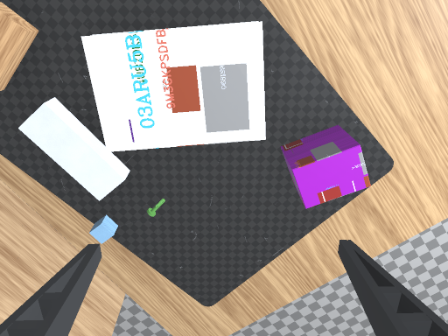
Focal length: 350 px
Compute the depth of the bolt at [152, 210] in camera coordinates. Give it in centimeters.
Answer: About 44.1 cm from the camera.
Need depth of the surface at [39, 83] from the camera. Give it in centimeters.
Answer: 38.4 cm, roughly.
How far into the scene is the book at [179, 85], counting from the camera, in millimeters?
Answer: Approximately 354 mm.
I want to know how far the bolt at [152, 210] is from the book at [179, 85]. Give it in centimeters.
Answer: I'd say 16.8 cm.
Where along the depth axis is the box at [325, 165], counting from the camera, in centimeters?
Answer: Its depth is about 35.3 cm.
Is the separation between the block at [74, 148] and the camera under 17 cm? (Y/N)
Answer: N.
